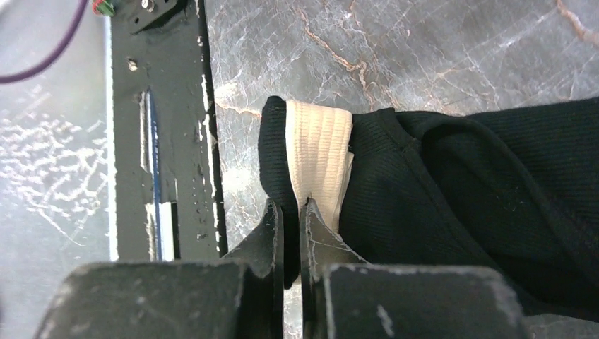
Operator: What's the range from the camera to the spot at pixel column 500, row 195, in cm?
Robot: 12.9 cm
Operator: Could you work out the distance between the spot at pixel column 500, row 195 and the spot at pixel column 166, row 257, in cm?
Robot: 22.0 cm
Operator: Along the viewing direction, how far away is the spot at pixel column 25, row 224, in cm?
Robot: 35.1 cm
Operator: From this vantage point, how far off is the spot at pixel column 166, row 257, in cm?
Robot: 23.2 cm
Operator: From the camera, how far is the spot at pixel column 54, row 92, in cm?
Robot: 35.0 cm
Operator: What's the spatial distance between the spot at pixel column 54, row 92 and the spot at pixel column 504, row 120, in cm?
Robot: 43.6 cm
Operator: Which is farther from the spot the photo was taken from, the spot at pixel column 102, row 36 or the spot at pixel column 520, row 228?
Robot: the spot at pixel column 102, row 36
